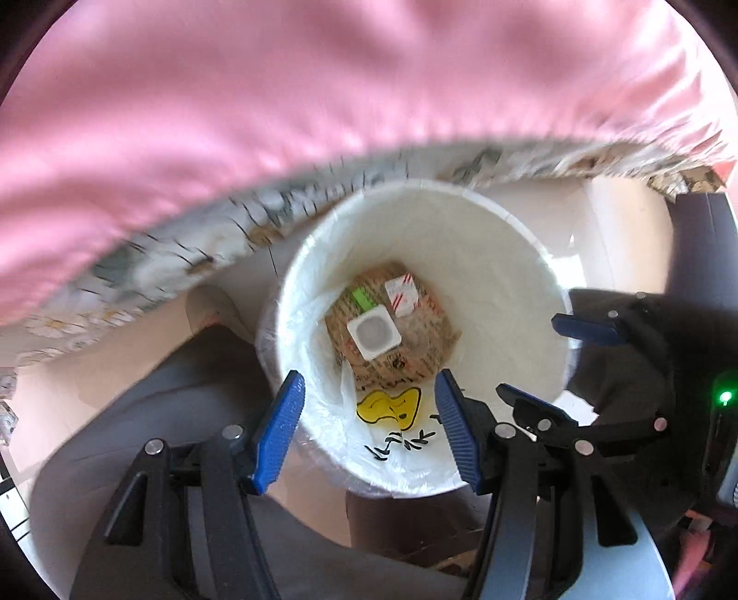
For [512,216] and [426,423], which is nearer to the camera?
[512,216]

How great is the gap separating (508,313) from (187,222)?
30.7cm

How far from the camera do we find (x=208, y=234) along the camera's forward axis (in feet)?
0.506

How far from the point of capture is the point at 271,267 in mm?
469

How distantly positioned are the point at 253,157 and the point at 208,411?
18.7 centimetres

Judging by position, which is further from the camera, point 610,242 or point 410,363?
point 610,242

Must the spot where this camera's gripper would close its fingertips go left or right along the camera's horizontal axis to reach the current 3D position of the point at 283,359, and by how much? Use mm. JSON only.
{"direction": "left", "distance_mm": 59}

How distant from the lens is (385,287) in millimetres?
436

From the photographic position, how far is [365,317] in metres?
0.416

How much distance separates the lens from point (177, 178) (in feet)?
0.214

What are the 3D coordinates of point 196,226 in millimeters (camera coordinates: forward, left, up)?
(139, 104, 48)

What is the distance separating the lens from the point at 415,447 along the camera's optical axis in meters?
0.259

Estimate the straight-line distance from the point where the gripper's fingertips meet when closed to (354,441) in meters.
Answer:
0.128

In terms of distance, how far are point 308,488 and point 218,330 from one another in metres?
0.347

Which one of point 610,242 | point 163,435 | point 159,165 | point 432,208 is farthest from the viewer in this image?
point 610,242

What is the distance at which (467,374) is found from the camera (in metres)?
0.357

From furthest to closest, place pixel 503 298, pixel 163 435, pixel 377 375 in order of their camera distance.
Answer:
pixel 377 375, pixel 503 298, pixel 163 435

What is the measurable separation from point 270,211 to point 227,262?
0.055 metres

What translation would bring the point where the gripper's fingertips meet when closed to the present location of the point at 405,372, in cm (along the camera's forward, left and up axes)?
(32.5, -5.5, -7.3)

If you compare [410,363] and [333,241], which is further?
[410,363]

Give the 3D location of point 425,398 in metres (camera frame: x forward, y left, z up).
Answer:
(0.334, -0.066, -0.114)

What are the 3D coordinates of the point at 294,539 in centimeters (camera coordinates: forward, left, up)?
(14.4, 5.5, -16.4)

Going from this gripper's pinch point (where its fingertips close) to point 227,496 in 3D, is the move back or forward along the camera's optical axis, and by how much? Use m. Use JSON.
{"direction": "back", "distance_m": 0.082}

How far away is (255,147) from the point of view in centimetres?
7.2

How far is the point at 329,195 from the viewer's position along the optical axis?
190 millimetres

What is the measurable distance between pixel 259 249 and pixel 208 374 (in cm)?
13.3

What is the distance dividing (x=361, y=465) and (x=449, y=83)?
238 millimetres
